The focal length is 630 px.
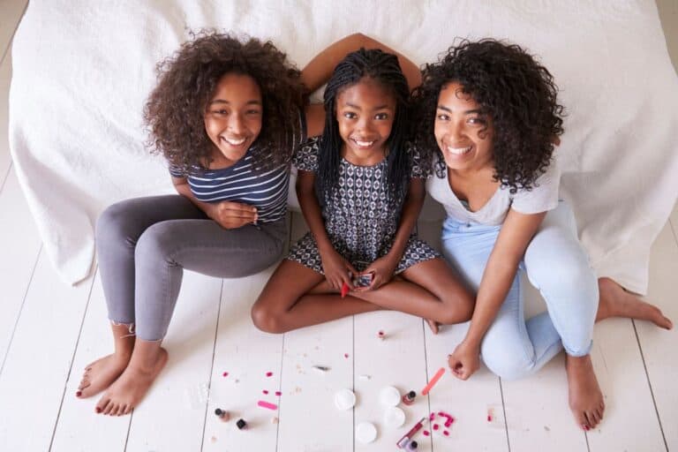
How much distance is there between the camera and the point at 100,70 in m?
1.35

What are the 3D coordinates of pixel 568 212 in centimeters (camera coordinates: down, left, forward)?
(-3, -49, 135)

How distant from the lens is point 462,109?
1092mm

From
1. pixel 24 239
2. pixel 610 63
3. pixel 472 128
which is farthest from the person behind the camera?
pixel 24 239

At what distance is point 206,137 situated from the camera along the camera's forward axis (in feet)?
3.95

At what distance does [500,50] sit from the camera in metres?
1.10

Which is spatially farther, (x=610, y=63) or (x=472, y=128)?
(x=610, y=63)

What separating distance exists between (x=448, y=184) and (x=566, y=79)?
34 centimetres

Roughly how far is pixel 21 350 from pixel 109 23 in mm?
758

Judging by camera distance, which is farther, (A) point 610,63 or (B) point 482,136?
(A) point 610,63

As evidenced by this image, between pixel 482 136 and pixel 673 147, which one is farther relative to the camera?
pixel 673 147

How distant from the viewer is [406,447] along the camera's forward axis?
1239mm

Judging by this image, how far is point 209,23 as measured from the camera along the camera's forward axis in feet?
4.64

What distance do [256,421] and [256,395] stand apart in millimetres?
59

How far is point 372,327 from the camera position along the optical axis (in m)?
1.44

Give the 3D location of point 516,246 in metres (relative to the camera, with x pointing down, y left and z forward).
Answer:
(0.04, -0.35, 1.24)

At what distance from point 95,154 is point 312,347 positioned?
656mm

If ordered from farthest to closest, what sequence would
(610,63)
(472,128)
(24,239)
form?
(24,239)
(610,63)
(472,128)

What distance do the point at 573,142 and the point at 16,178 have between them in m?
1.44

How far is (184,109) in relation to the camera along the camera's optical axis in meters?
1.15

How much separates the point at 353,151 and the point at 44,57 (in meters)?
0.71

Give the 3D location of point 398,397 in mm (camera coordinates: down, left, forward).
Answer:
(359, -125, 1312)

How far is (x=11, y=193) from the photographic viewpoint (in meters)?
1.69
